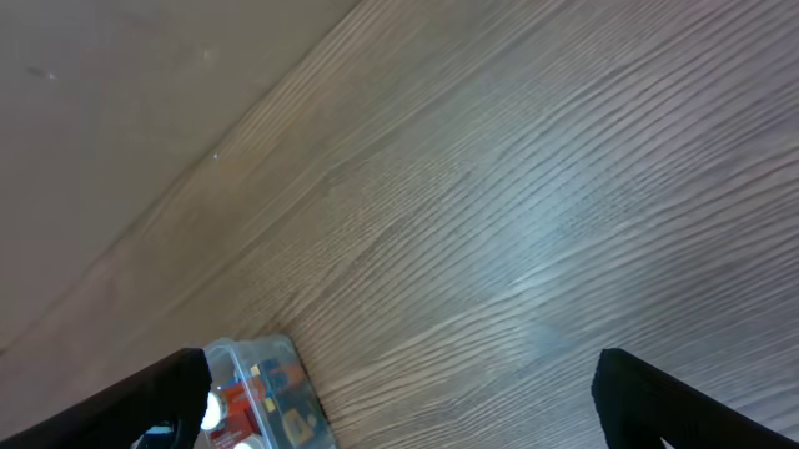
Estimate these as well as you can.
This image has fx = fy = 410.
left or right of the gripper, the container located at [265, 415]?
left
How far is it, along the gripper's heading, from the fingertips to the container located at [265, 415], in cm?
22
